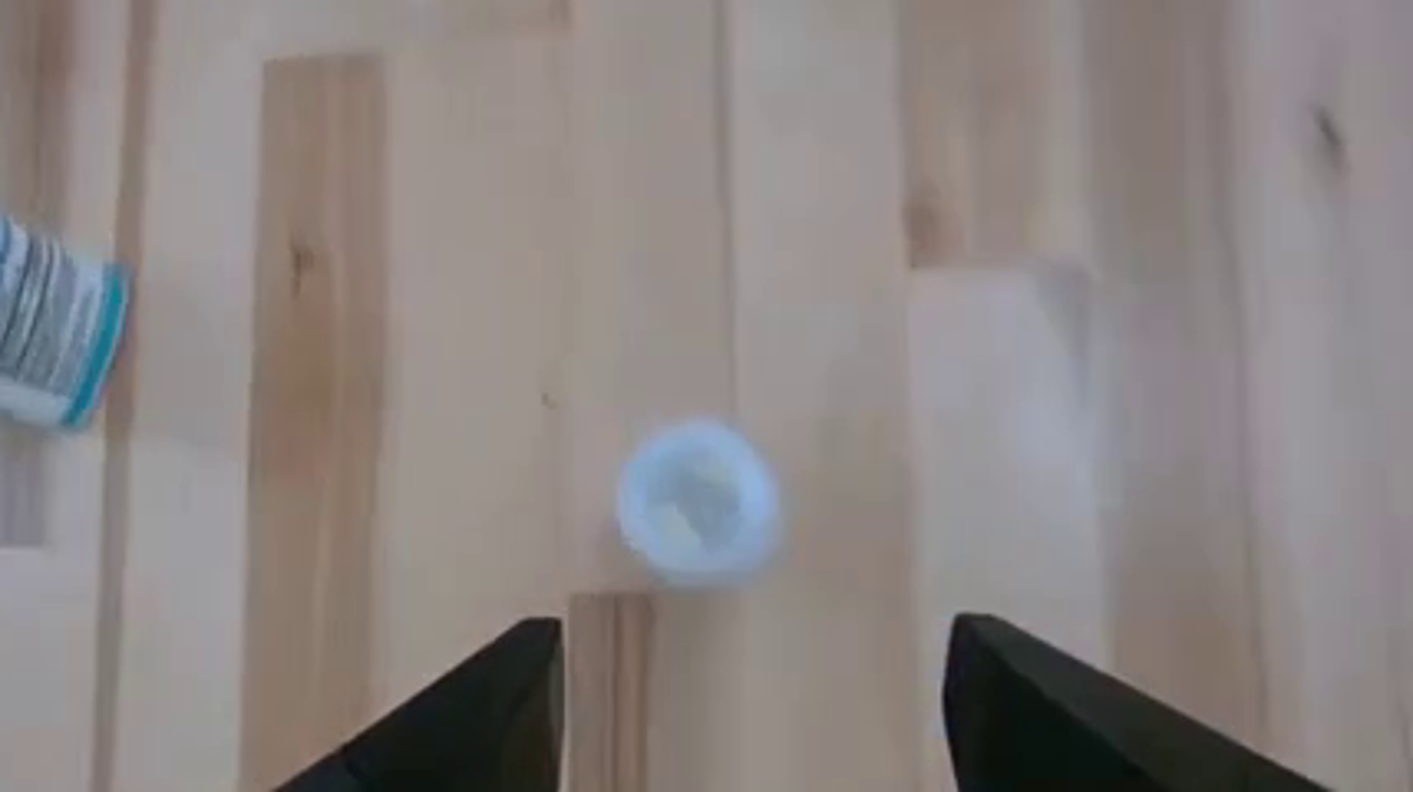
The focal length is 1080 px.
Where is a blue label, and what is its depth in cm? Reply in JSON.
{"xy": [31, 318], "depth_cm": 26.7}
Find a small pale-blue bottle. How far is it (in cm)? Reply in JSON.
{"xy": [698, 503], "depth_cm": 26.4}
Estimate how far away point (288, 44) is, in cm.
30.5
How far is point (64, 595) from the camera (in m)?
0.297
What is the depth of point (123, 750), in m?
0.289
